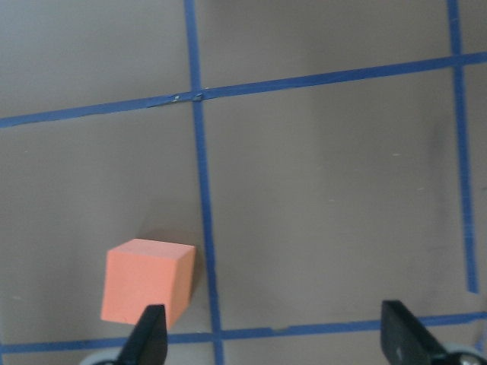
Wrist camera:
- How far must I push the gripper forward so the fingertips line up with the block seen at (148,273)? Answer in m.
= 0.128
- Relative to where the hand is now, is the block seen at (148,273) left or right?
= left
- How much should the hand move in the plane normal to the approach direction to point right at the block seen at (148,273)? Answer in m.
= left: 0.093, down: 0.030
